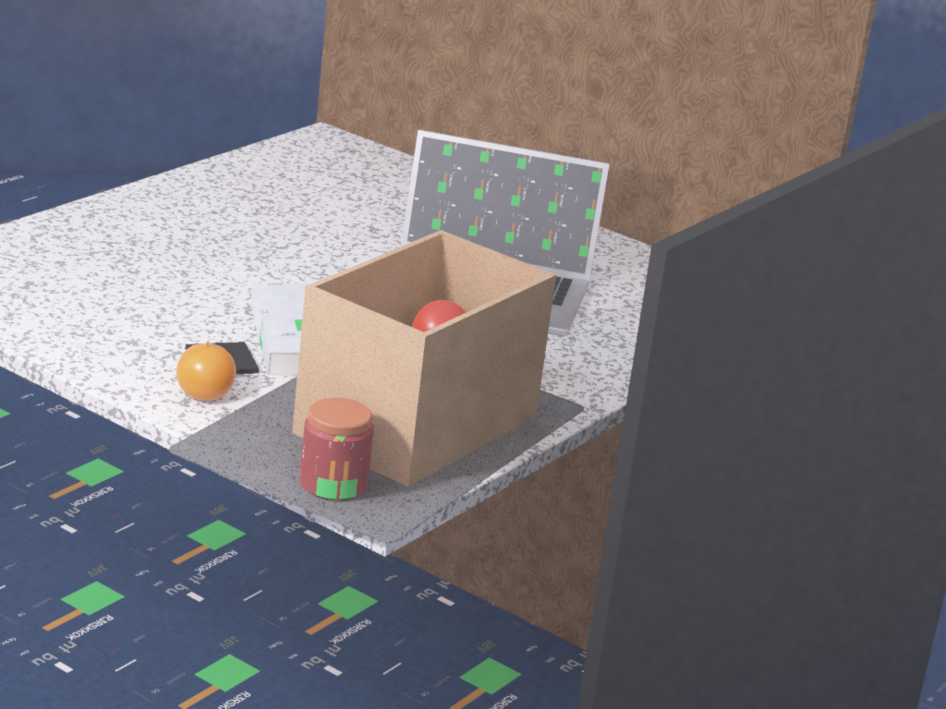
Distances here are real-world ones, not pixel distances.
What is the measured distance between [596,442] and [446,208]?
0.605m

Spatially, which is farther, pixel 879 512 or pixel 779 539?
pixel 879 512

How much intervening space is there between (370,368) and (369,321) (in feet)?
0.214

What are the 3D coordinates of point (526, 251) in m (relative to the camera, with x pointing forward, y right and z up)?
(3.580, 0.086, 0.167)

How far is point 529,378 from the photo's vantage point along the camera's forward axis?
308.5 centimetres

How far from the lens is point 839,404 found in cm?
296.3

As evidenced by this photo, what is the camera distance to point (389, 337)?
285.5 cm

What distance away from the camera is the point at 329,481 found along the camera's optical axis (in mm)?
2839

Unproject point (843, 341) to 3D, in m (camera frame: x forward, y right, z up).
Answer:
(2.898, 0.486, 0.018)

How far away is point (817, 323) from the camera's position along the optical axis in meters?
2.804

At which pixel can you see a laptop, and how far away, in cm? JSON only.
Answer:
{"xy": [512, 208], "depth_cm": 357.0}

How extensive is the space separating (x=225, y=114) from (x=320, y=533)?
6.333 feet

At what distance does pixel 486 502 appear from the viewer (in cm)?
416.4

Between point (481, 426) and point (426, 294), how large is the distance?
24.0cm

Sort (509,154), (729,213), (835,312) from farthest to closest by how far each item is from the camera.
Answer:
(509,154) > (835,312) > (729,213)

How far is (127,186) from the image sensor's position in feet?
12.271

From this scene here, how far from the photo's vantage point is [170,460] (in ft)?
15.071

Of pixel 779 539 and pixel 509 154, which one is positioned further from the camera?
pixel 509 154
